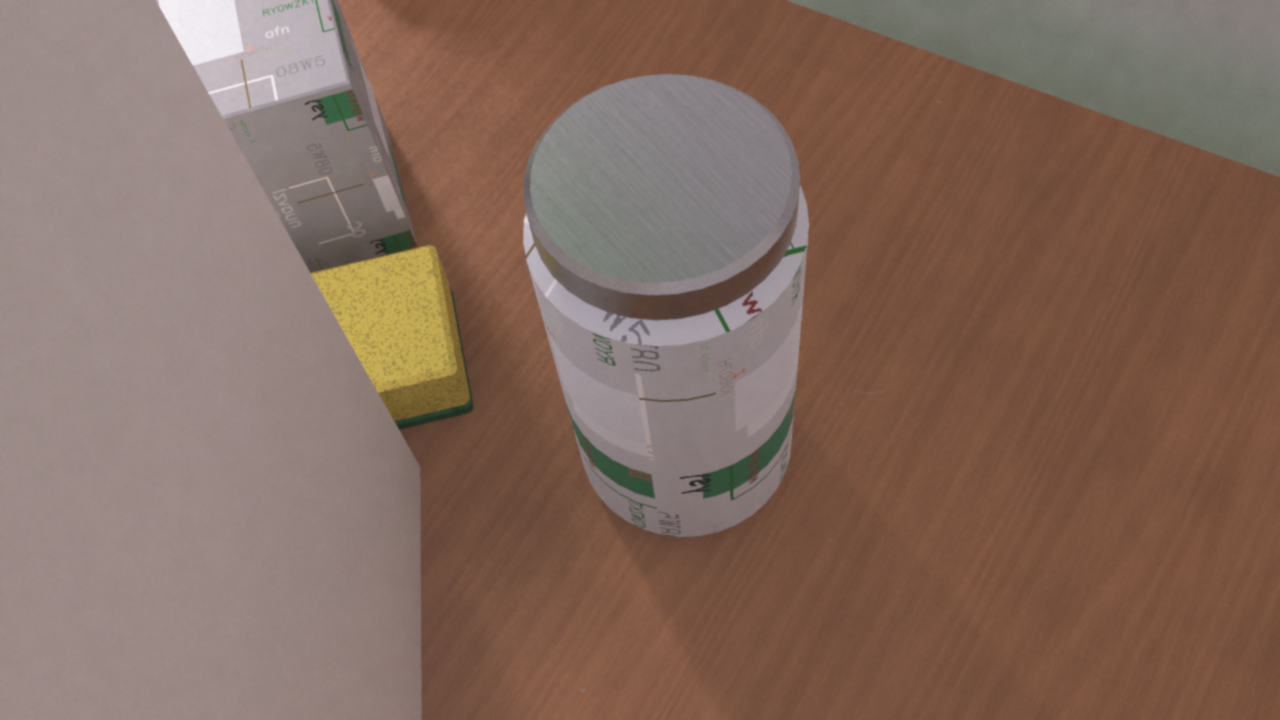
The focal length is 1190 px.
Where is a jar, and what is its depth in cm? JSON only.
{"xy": [672, 294], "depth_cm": 27.1}
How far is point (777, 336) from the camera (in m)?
0.31
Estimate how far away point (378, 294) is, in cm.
42.0
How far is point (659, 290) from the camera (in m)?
0.27
